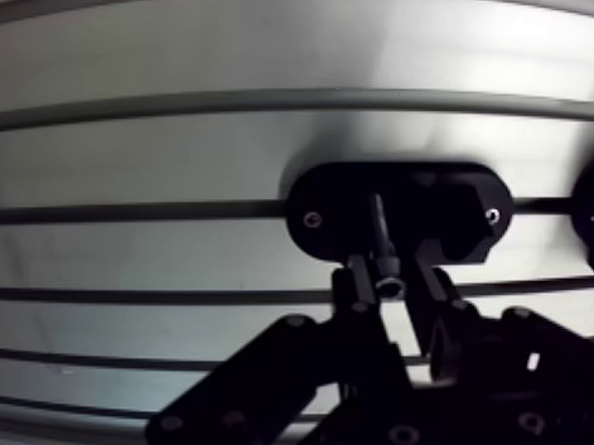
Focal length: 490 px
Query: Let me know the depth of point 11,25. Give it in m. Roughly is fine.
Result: around 0.17 meters
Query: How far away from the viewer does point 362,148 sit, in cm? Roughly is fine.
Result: around 20 centimeters
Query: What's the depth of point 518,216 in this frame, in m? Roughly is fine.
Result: around 0.22 meters
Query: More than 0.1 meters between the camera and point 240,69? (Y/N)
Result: Y
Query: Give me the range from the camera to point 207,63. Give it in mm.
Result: around 184 millimeters
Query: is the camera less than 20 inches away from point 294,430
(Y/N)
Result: Y
